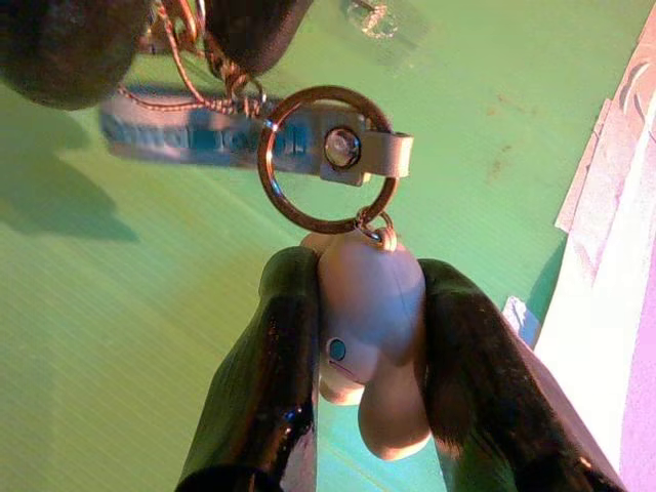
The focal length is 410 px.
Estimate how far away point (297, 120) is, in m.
0.089
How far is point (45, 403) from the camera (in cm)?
12.5
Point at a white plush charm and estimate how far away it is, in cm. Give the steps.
Pixel: (372, 287)
Edge pixels: (360, 232), (386, 459)
Size in the image = √((386 - 360)² + (459 - 232)²) = 228 px
Physical size ≈ 4.6 cm
Depth = focal length · physical size / size in the image = 410 · 4.6 / 228 = 8.3 cm
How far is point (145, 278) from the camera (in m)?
0.145
